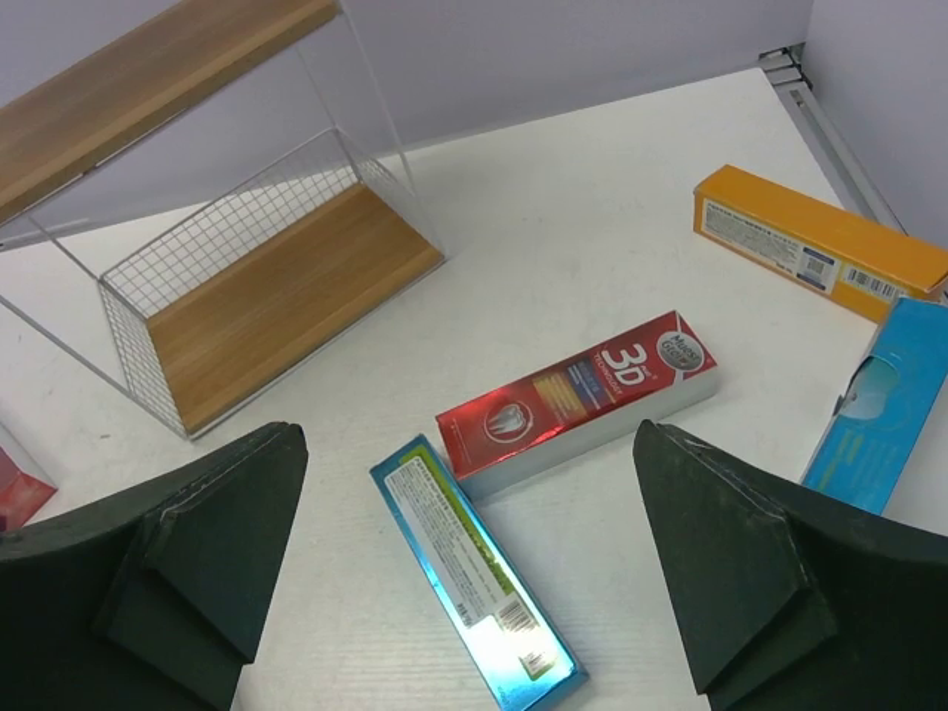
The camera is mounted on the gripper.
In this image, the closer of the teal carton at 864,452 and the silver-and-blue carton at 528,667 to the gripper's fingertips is the silver-and-blue carton.
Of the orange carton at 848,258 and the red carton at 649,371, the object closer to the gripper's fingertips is the red carton.
